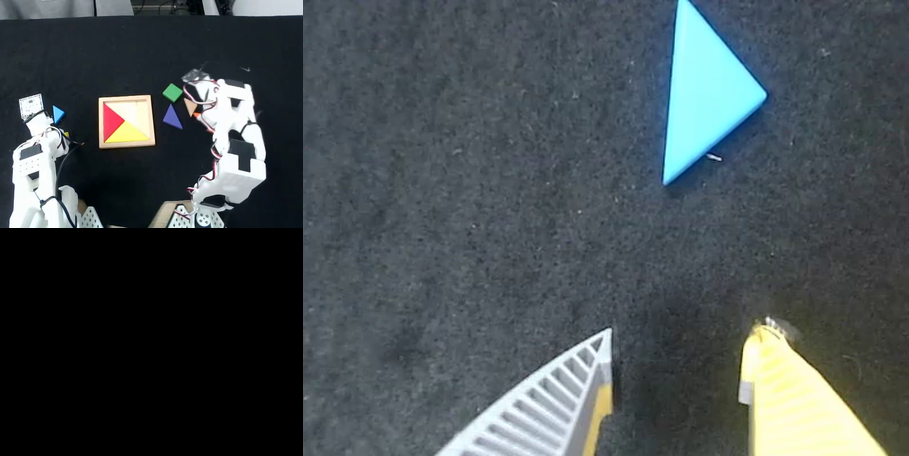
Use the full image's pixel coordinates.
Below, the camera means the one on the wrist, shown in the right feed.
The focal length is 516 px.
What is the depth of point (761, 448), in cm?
9.3
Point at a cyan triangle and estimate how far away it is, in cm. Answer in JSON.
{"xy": [708, 92], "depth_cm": 13.6}
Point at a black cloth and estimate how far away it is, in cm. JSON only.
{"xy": [430, 171], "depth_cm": 14.5}
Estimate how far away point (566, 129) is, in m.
0.144
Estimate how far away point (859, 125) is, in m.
0.141
